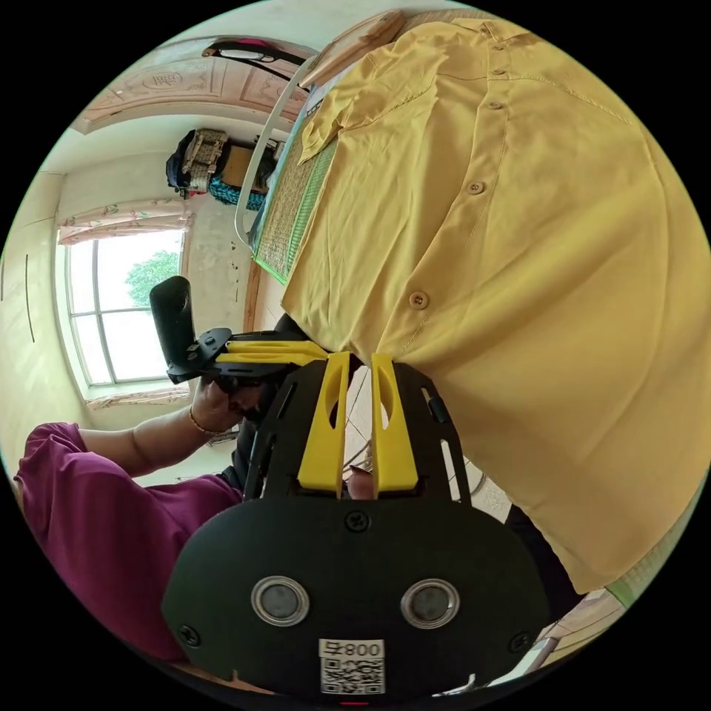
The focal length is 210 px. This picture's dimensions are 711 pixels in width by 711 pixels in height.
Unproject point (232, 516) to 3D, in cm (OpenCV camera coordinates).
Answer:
(-3.5, 4.4, 4.1)

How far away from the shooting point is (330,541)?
3.9 centimetres

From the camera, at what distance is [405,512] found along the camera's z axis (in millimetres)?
45

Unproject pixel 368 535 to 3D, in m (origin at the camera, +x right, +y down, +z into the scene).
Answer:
(0.002, 0.044, 0.041)

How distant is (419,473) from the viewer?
2.39 inches

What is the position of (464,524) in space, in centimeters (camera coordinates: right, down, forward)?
(2.8, 4.5, 4.1)

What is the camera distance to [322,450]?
67 mm

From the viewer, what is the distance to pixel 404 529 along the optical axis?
1.63 inches

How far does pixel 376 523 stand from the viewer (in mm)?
43

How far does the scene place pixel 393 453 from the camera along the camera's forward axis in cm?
6.7

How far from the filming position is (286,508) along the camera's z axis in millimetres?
45

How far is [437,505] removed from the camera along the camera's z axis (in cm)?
4.7
